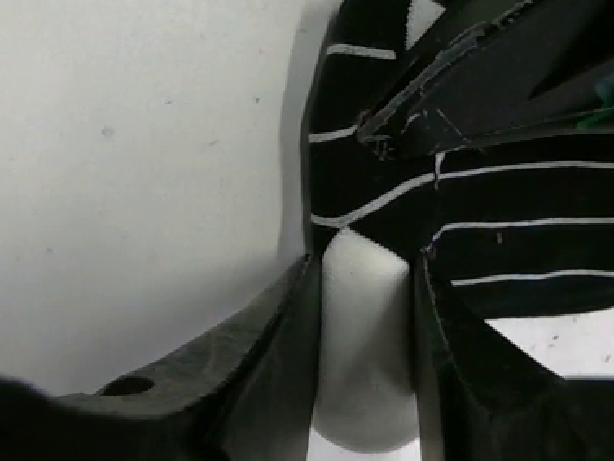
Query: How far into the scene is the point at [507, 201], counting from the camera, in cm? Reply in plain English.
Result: From the viewpoint of this photo, the point at [507, 201] is 17 centimetres away.
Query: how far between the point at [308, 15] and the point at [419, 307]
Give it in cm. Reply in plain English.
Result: As the crow flies, the point at [308, 15] to the point at [419, 307] is 7 centimetres.
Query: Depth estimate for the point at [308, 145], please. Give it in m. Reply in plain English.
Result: Relative to the camera, the point at [308, 145] sits at a depth of 0.14 metres.
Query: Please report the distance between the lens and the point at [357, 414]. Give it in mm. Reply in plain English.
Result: The distance from the camera to the point at [357, 414] is 138 millimetres.
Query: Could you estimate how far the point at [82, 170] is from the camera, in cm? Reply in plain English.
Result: The camera is separated from the point at [82, 170] by 13 centimetres.
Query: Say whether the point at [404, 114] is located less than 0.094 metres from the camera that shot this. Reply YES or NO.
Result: NO
